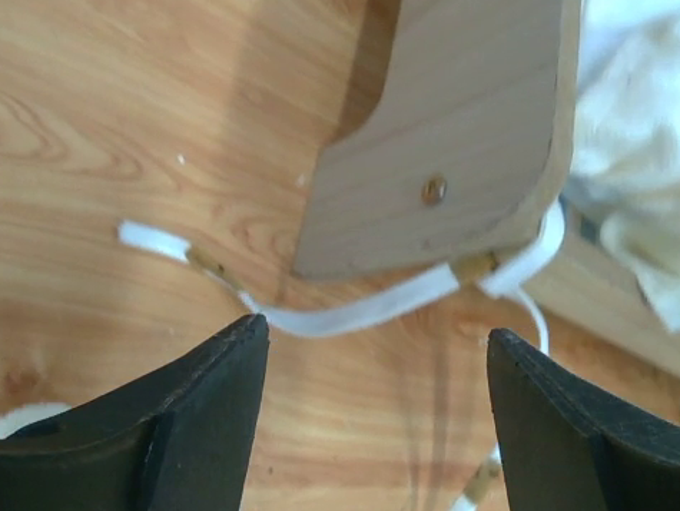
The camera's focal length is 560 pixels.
1. which is deeper the spot at [315, 75] or the spot at [241, 272]
the spot at [315, 75]
2. Depth of the spot at [214, 112] from the viewer in millimetres?
~276 mm
3. Say whether the spot at [385, 242] is located less than 390 mm from the camera that shot this. Write 1 for yes and 0 for no.
1
4. quick q: the spot at [504, 251] under 450 mm from the cam? Write 1 for yes and 0 for no.
1
